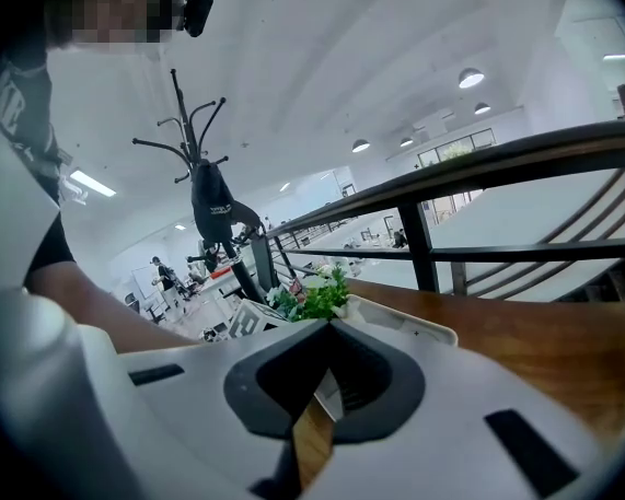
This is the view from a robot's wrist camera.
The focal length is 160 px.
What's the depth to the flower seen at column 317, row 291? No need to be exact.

0.3 m.

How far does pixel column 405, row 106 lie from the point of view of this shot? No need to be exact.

3.2 m.

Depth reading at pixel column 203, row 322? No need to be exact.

2.7 m.

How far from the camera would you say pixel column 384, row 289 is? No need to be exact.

0.5 m.

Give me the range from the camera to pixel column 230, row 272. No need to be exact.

2.0 m.

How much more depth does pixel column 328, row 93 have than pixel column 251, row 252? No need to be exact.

0.5 m.

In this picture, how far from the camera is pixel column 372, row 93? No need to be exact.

2.8 m.

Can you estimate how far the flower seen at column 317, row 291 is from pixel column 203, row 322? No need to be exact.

3.4 m.

